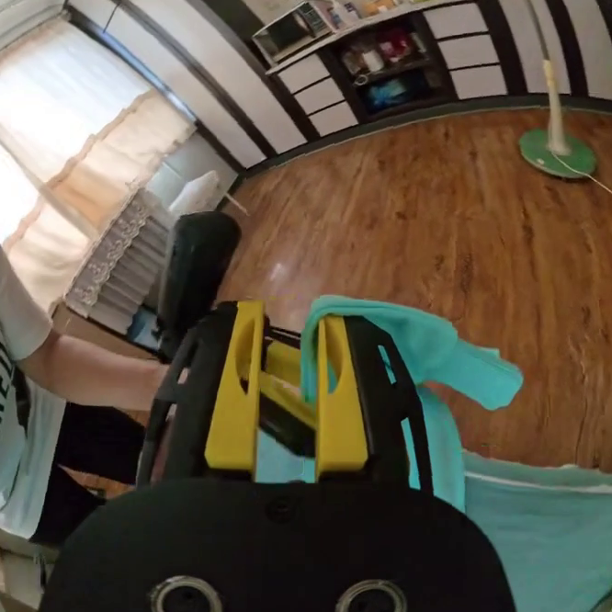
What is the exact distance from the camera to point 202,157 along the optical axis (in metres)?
2.401

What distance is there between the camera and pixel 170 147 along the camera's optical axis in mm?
2026

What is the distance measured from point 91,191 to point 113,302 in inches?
38.88

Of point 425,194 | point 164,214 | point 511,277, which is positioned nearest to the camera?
point 511,277

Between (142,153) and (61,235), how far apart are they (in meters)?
1.043

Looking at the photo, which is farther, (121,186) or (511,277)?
(121,186)

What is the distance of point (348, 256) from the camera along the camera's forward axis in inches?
51.27

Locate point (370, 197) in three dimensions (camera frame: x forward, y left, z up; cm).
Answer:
(143.7, -38.9, 63.7)

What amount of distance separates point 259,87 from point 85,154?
1.563 meters

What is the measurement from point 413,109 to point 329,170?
0.824 metres

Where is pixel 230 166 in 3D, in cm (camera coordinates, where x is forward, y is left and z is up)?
(275.7, 87.5, 167.0)

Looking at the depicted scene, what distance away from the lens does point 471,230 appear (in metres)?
0.971

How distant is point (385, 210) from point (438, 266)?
1.591ft

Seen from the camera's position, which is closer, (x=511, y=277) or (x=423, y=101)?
(x=511, y=277)

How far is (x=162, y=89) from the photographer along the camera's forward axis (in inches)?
71.69

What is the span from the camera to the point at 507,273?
2.643 feet

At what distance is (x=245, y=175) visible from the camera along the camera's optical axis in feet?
9.366

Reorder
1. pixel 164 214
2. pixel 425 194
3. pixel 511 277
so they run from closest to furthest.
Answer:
pixel 511 277 → pixel 425 194 → pixel 164 214

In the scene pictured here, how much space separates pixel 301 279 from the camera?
1.414 metres

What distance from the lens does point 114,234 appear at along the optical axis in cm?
137.4

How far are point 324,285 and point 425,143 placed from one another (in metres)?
1.165

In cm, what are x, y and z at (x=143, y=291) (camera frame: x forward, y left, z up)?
(161.7, 115.0, 10.7)
